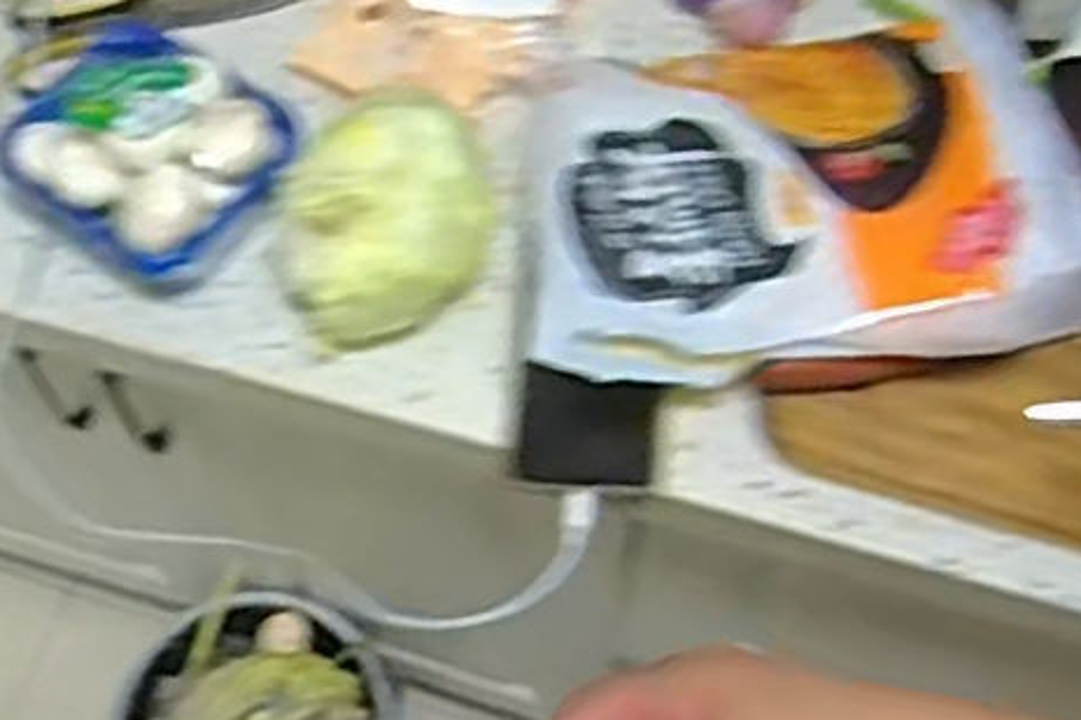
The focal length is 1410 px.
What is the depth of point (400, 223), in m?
0.676
